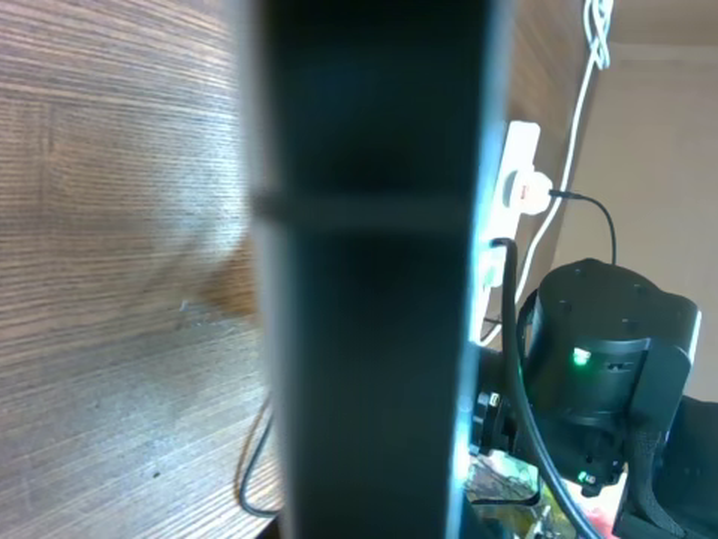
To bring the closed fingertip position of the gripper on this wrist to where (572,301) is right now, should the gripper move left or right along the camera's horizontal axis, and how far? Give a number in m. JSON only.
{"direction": "right", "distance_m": 0.097}

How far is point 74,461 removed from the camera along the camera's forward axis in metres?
0.23

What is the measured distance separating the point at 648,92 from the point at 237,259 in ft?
2.94

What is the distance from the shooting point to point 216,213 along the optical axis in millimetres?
263

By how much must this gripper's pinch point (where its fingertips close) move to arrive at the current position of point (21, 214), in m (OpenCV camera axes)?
(-0.132, -0.055, 0.095)

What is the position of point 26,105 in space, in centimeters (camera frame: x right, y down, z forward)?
(-12.1, -6.0, 18.3)

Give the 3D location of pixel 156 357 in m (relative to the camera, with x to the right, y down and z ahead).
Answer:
(-0.104, 0.045, 0.256)

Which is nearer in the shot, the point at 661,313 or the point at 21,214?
the point at 21,214

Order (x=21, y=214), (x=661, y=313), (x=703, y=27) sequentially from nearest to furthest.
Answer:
(x=21, y=214) < (x=661, y=313) < (x=703, y=27)

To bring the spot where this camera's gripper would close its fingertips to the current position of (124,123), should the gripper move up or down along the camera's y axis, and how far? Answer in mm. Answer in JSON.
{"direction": "up", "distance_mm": 97}

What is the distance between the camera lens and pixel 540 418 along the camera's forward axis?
0.25 metres

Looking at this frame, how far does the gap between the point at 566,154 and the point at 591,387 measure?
0.70 m

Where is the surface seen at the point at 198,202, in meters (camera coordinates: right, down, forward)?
(-0.081, -0.034, 0.252)

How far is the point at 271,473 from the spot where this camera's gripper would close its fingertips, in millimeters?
300

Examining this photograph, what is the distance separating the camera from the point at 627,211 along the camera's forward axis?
34.26 inches

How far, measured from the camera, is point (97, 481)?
247mm

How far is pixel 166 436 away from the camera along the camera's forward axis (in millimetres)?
274

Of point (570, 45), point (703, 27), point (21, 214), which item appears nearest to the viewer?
point (21, 214)

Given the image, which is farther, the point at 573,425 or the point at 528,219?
the point at 528,219

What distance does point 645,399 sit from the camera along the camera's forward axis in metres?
0.22

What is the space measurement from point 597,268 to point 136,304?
8.95 inches

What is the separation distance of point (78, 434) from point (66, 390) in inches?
1.02

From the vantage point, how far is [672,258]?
82.9cm

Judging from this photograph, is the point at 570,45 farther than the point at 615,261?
No

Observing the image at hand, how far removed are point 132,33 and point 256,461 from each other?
273 millimetres

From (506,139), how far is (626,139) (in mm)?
451

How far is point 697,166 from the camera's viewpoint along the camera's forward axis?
815 mm
